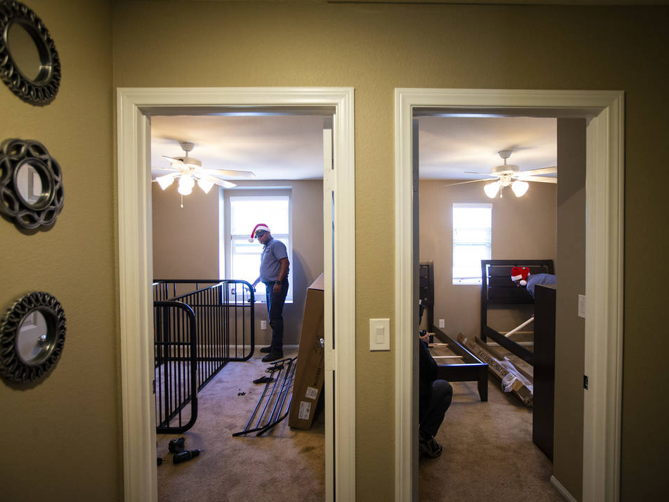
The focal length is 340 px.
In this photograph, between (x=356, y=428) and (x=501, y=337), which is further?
(x=501, y=337)

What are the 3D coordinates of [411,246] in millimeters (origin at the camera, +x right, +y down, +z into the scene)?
(309, -20, 1323)

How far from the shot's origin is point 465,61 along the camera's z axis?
4.28 ft

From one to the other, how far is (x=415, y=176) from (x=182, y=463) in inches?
101

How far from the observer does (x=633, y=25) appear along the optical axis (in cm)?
127

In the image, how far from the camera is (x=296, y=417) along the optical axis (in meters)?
2.91

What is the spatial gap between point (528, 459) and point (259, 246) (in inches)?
173

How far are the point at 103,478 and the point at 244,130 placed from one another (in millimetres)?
2495

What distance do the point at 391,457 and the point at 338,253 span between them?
841 millimetres

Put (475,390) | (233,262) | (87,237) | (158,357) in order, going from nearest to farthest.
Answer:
(87,237)
(158,357)
(475,390)
(233,262)

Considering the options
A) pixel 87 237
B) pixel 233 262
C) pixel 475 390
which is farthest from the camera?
pixel 233 262

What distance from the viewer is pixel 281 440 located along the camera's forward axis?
2732 mm

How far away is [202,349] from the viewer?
4.03 m

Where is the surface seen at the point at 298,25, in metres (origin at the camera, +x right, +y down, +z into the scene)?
(-0.14, -0.88, 1.32)

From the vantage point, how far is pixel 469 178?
5.24m

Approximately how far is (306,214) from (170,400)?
308 centimetres

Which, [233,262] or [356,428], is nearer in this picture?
[356,428]

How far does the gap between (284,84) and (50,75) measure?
0.73 metres

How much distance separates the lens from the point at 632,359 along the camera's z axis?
1330 millimetres

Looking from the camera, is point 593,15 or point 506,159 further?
point 506,159

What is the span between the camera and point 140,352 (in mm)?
1370

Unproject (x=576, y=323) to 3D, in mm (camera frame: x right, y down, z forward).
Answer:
(1399, 415, 1888)

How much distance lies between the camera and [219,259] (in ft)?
17.5
